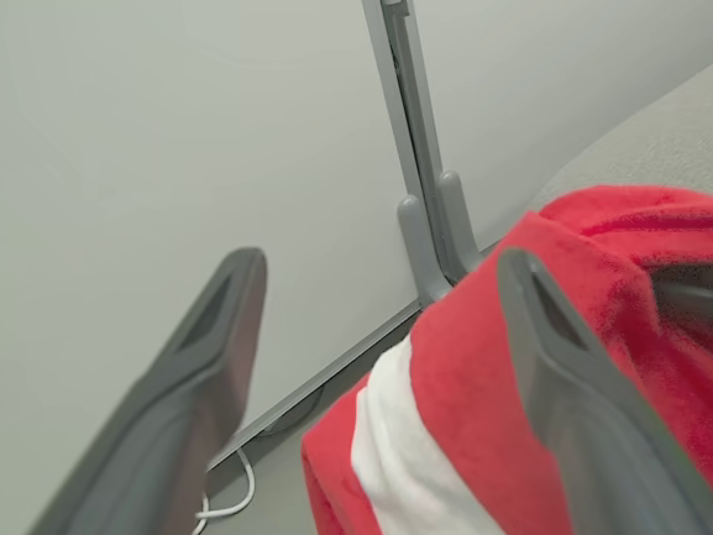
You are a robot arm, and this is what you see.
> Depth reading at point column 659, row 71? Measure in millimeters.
1089
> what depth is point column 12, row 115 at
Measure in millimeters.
525
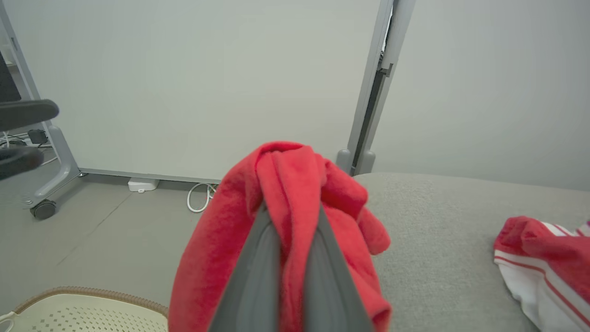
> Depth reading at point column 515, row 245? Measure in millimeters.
231
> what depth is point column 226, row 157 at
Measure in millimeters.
748
